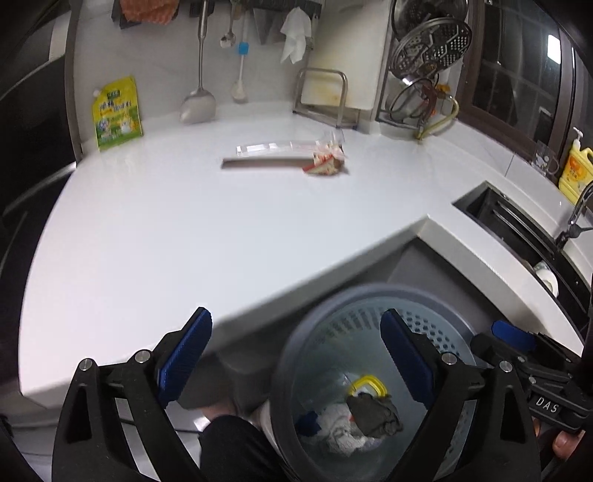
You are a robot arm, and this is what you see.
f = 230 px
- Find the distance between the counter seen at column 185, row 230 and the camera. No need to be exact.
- Roughly 19 cm.
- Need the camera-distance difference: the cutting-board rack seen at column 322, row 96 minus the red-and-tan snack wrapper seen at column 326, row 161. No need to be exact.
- Close to 27 cm.
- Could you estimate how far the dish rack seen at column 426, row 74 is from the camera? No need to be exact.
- The camera is 48 cm from the dish rack seen at column 426, row 74.
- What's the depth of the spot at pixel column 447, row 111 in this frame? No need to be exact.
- 58 cm.
